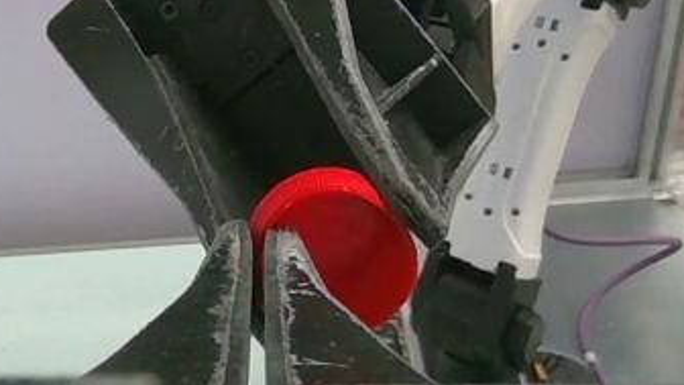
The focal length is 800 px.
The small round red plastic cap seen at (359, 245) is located 0.02 m from the end effector's fingertips.
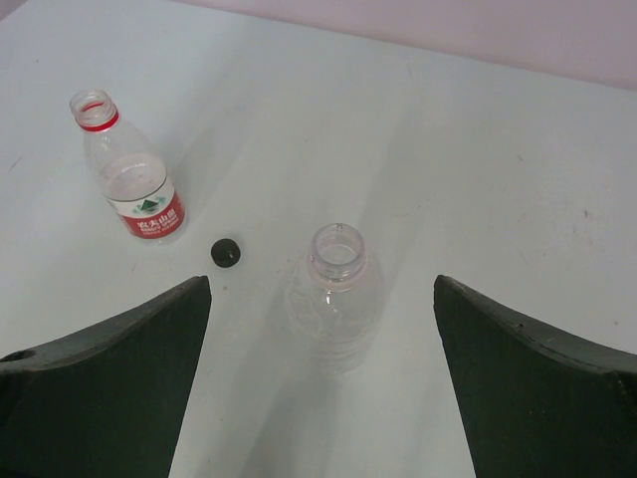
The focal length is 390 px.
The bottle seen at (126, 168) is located 0.26 m from the end effector's fingertips.
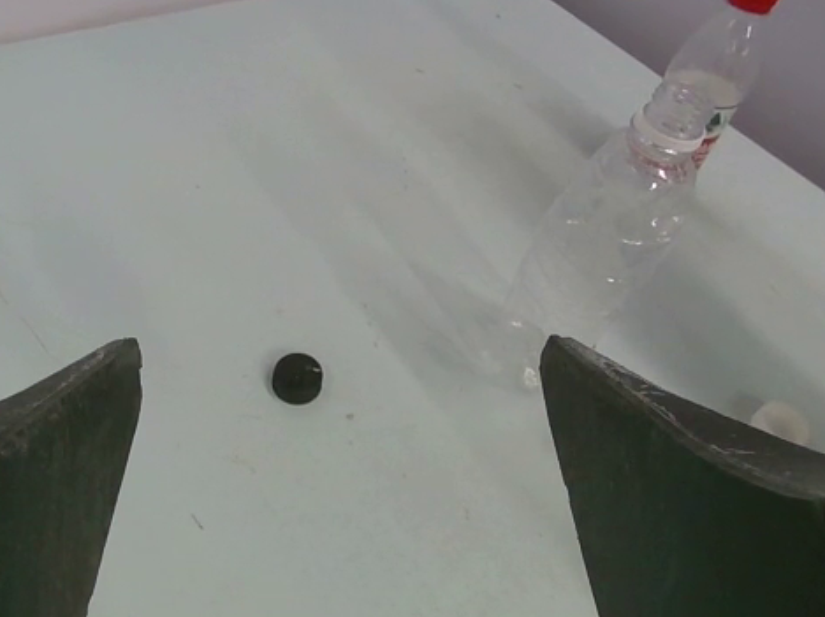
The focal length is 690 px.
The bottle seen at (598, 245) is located 0.23 m from the end effector's fingertips.
